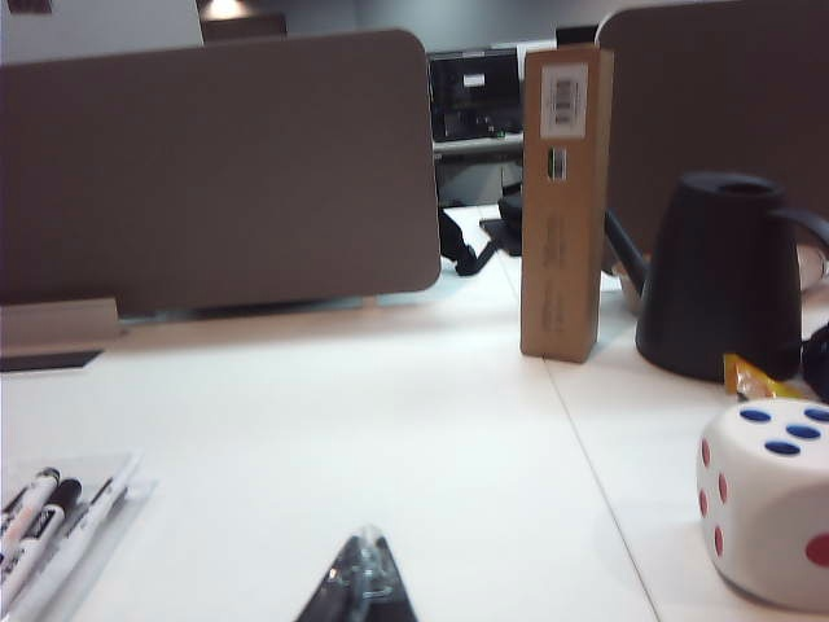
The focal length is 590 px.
Operator: Tell me the distance from the viewpoint to the markers at pixel x=33, y=516. Report lengths in centimeters. Return JSON.
Robot: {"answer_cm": 39.0}
Operator: 4 centimetres: is the cardboard box at pixel x=564, y=200 wider than that? Return JSON.
Robot: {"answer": true}
Operator: how long is the thing, the cardboard box at pixel x=564, y=200
Report lengths in centimeters. Return JSON.
Robot: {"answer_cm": 29.0}
Operator: Next, the distance between the markers at pixel x=33, y=516 and the cardboard box at pixel x=564, y=200. Report lengths in centimeters. Return JSON.
Robot: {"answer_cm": 48.3}
